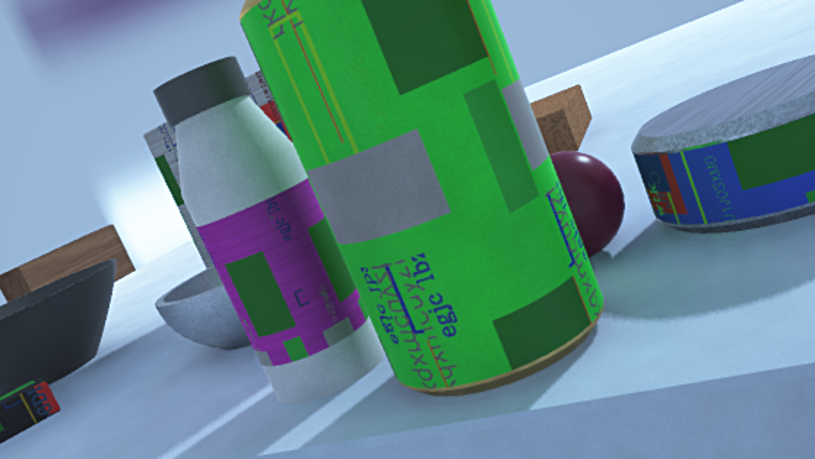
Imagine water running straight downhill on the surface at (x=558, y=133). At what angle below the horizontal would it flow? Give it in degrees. 90°.
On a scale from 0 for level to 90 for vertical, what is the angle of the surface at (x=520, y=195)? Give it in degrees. 90°.
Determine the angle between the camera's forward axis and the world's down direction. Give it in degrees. 80°.
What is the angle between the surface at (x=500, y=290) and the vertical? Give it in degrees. 0°.
